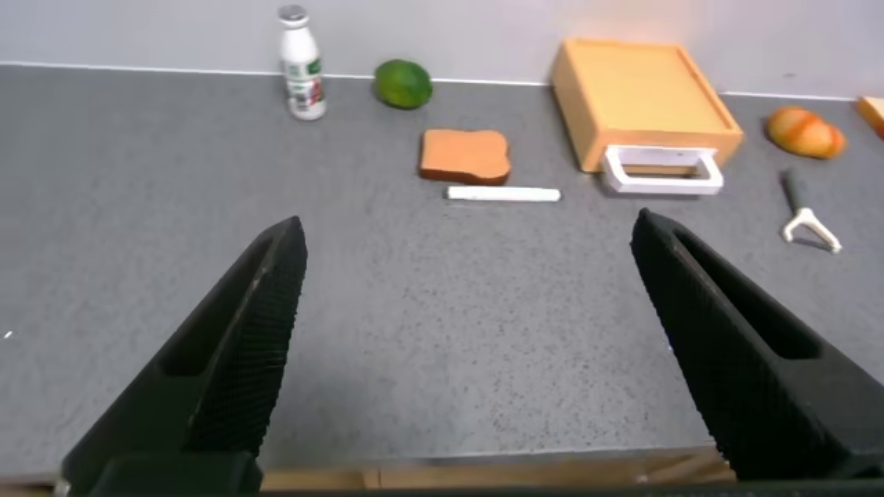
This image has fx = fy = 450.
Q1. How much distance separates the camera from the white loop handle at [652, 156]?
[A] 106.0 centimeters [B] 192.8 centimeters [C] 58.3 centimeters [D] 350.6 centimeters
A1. C

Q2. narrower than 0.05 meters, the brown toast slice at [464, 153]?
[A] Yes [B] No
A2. B

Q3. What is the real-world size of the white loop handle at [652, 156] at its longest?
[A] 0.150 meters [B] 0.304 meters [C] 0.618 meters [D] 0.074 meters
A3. A

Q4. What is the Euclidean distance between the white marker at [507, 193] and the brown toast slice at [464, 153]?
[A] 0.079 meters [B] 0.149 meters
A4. A

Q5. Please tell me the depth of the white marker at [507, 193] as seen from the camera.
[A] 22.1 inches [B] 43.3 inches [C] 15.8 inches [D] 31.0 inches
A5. A

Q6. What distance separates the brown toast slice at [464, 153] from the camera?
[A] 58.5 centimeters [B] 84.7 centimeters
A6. A

